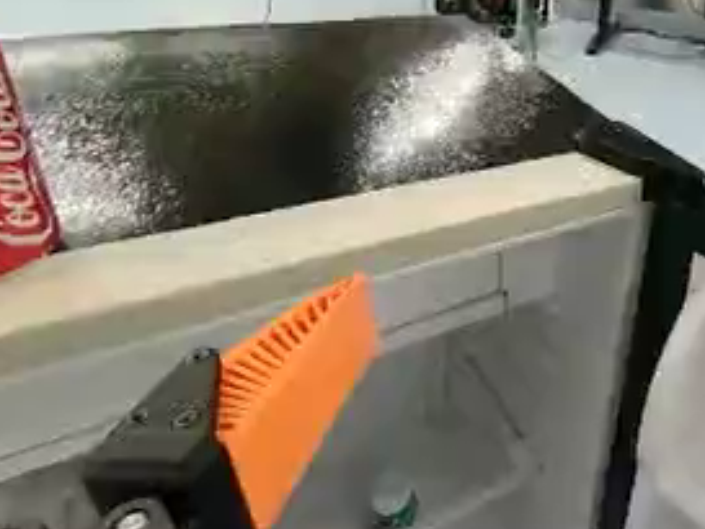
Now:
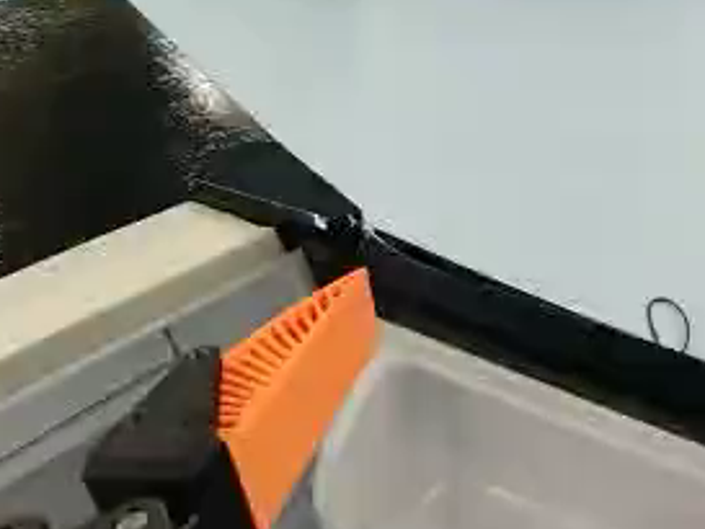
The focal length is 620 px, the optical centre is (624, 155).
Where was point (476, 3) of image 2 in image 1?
[638, 106]
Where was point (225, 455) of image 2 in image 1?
on the gripper
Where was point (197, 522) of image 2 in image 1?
on the gripper
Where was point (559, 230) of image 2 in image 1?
hidden
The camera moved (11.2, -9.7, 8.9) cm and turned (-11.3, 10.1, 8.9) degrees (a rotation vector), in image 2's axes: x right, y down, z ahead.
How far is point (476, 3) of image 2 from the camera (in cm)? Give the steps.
In image 1: (638, 106)
Lens distortion: small
Corrected for the turn = (638, 106) rotated by (11.3, -10.1, -8.9) degrees = (508, -15)
Shift in x = 508 - 476 = 32 px
Pixels from centre = 508 - 624 = -116 px
Depth = (focal length * move right - pixels from centre * move ahead) / shift = (620 * 11.2 - (-116) * 8.9) / 32 = (6944 - (-1032.4)) / 32 = 7976.4 / 32 = 249.3 cm
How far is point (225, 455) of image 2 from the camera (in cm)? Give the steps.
In image 1: it moves with the camera, so can't triangulate
Depth by eye: about 11.4 cm
